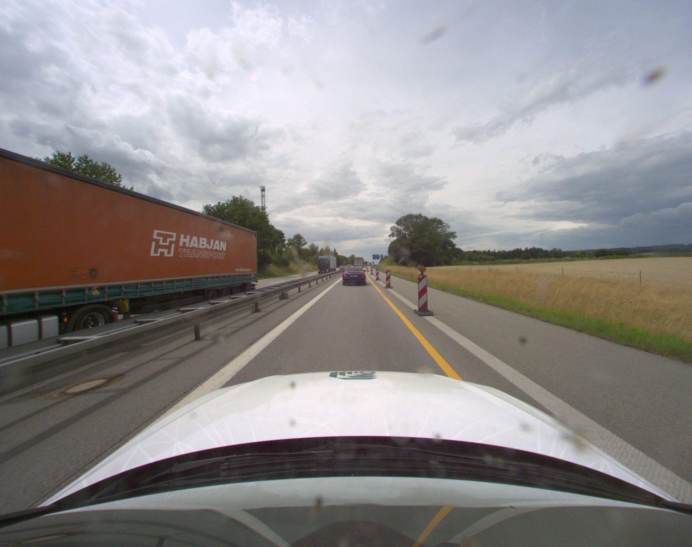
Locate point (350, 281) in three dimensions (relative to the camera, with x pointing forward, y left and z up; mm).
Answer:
(20616, -335, -531)

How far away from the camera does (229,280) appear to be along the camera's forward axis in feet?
47.1

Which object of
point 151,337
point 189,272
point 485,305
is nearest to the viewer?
point 151,337

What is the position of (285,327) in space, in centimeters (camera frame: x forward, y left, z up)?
(716, 149, -133)

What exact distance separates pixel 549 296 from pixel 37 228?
1883 cm

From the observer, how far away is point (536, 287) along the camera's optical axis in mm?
15871

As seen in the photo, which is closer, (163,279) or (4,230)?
(4,230)

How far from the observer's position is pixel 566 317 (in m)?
7.05

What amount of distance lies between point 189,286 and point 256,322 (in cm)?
432

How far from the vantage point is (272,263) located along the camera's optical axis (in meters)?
65.1

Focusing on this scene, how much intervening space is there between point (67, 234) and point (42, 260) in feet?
2.45

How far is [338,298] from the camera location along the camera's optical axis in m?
13.6

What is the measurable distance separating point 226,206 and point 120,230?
142 feet

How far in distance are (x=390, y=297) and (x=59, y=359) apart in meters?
11.3

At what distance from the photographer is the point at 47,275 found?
6.01 m

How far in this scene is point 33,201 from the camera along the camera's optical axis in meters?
5.78

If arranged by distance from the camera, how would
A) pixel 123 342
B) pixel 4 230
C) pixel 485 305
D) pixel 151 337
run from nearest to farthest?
pixel 123 342 → pixel 151 337 → pixel 4 230 → pixel 485 305

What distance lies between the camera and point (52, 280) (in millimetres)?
6076

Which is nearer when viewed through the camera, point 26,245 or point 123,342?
point 123,342

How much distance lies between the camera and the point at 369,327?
23.1 ft

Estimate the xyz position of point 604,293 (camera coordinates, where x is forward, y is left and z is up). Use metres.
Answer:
(13.97, -12.79, -0.99)

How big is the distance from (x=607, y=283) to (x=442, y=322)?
14.1 meters

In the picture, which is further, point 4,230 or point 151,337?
point 4,230
